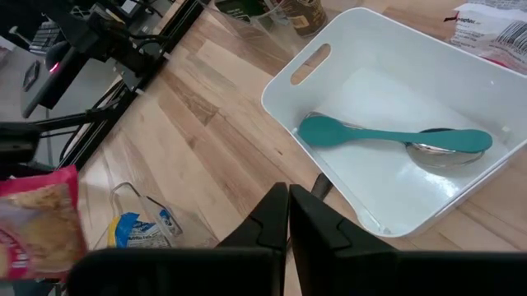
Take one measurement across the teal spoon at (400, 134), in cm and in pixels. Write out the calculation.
Actual size ≈ 17.8 cm
Edges: (298, 130), (490, 138)
Size in the image = sqrt((490 - 298)^2 + (138 - 130)^2) = 192 px
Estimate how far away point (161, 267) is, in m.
0.034
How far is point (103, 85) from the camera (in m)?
0.819
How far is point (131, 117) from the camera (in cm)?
61.8
